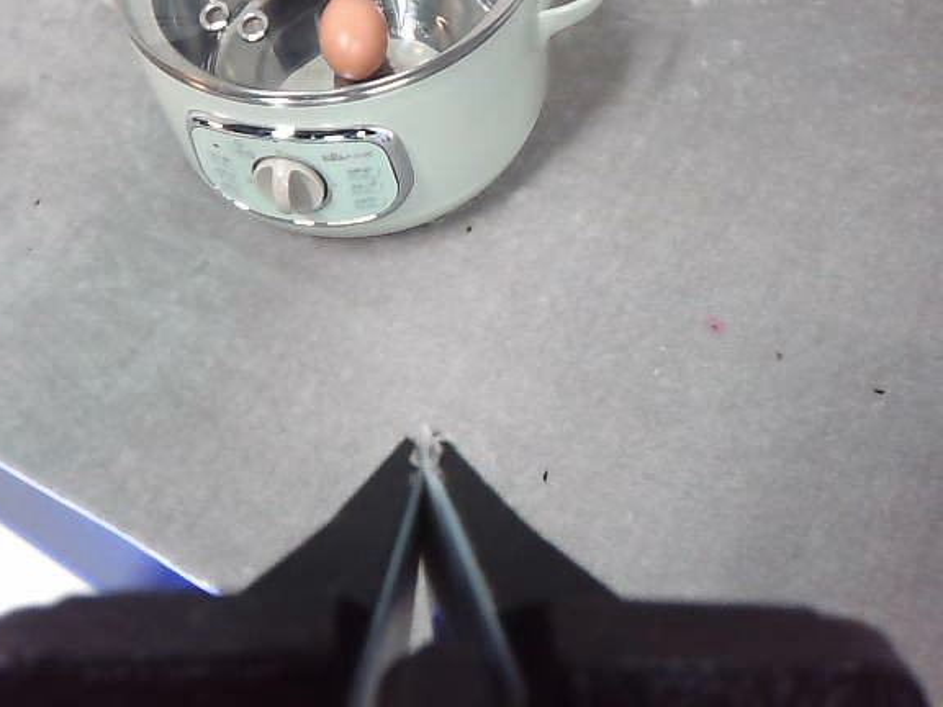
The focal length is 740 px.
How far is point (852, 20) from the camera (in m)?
0.520
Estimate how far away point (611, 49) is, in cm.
52.9
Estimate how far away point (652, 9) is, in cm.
54.4
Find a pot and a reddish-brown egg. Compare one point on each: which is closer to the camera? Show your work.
Pot: pixel (436, 136), depth: about 39.0 cm
Reddish-brown egg: pixel (356, 33), depth: about 43.8 cm
Comparison: 39.0 < 43.8
Answer: pot
